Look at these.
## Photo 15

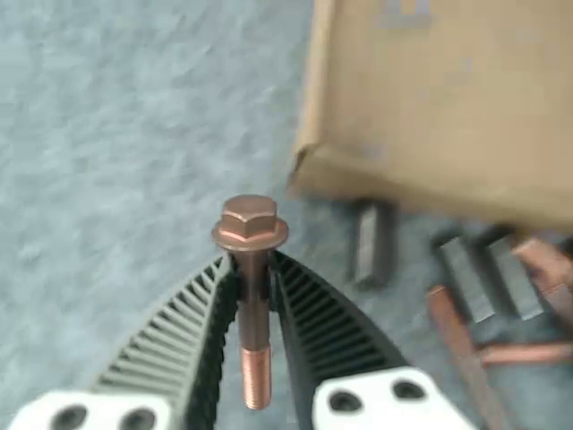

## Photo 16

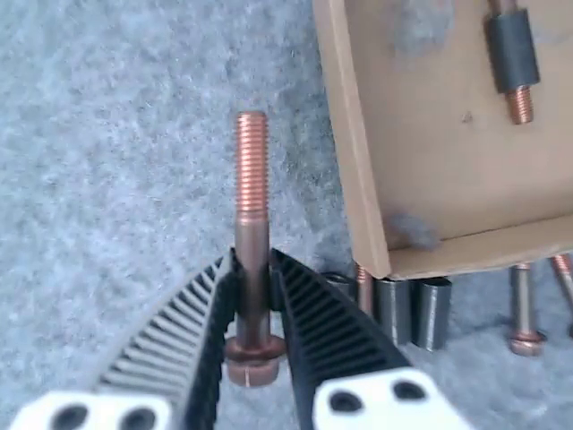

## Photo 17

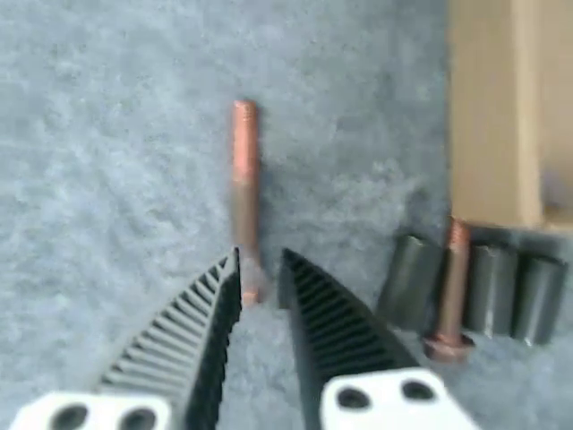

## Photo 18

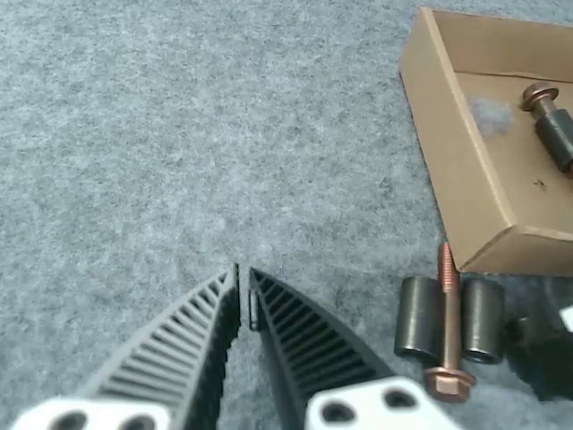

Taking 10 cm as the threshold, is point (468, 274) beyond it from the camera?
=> Yes.
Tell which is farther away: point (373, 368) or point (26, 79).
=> Point (26, 79).
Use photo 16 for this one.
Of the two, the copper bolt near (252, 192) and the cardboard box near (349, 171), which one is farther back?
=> The cardboard box.
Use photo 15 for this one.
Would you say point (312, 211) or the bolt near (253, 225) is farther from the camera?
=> Point (312, 211).
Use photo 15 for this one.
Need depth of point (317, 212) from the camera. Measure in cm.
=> 18.0 cm.
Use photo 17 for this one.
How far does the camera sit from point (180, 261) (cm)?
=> 15.6 cm.
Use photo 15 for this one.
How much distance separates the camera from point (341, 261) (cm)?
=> 17.6 cm.
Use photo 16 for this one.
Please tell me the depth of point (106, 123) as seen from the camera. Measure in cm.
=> 19.8 cm.
